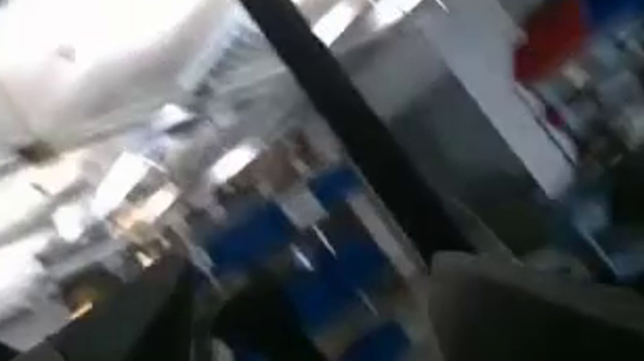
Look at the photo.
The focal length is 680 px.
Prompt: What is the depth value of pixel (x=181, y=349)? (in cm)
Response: 9.4 centimeters

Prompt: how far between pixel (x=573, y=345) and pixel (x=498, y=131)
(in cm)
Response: 498.8 centimeters

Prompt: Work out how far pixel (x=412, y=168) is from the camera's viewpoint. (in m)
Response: 0.658 meters

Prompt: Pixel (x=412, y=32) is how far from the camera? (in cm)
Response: 527.9 centimeters

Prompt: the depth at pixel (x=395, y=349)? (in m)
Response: 4.304 meters

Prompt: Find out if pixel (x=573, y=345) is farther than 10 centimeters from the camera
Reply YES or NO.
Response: NO

